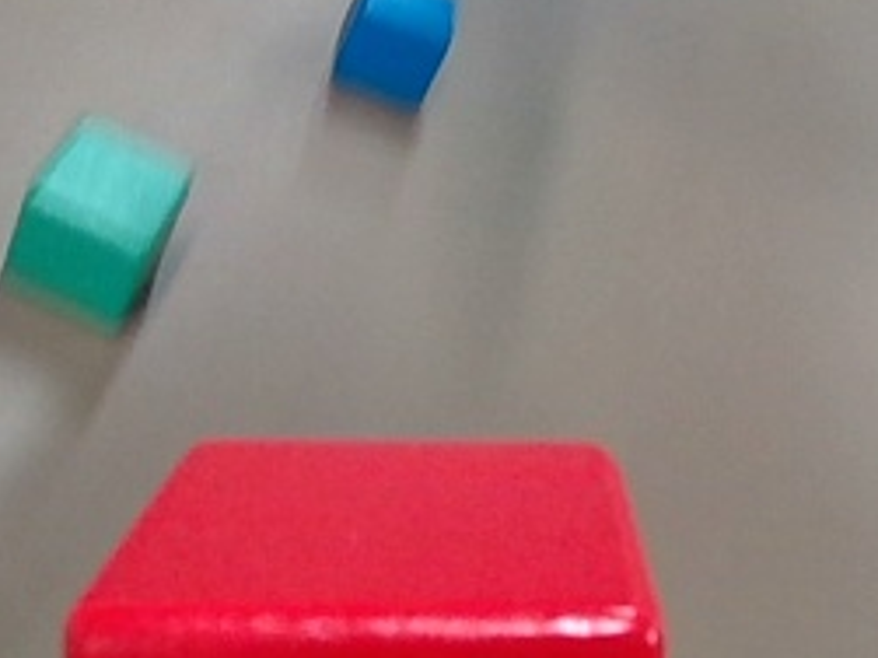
If the green cube @ (106, 215)'s image x-coordinate (increasing rightward) were mistakenly reported using the blue cube @ (393, 29)'s, would the value be too small or too large? Return JSON.
=> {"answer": "too large"}
Imagine a barrier running down the right edge of the frame. Which would be nearer to it sideways, the green cube @ (106, 215) or the blue cube @ (393, 29)? Return JSON.
=> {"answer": "the blue cube"}
